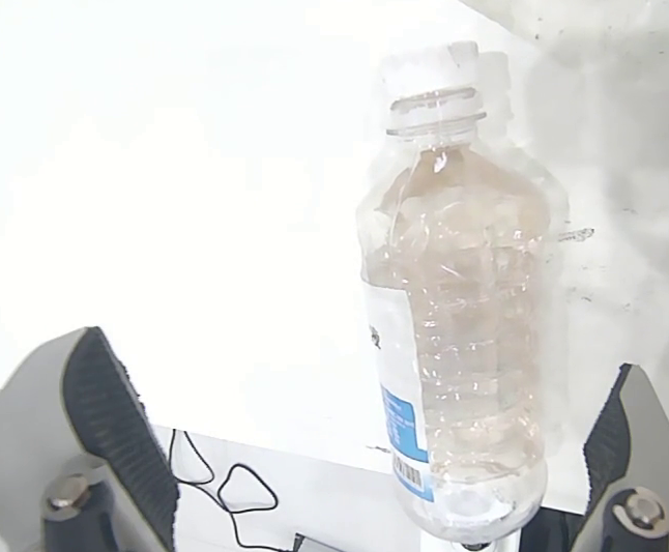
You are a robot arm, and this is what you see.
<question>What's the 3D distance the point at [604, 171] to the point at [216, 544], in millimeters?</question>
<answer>Estimated: 1518 mm.</answer>
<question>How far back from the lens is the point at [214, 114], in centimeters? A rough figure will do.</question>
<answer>Close to 23 cm.</answer>
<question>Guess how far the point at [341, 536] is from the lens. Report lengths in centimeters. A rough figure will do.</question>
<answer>Its depth is about 123 cm.</answer>
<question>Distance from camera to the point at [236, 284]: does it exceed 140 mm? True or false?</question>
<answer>true</answer>
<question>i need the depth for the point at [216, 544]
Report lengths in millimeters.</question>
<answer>Depth: 1375 mm.</answer>
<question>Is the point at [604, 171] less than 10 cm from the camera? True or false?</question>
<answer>false</answer>
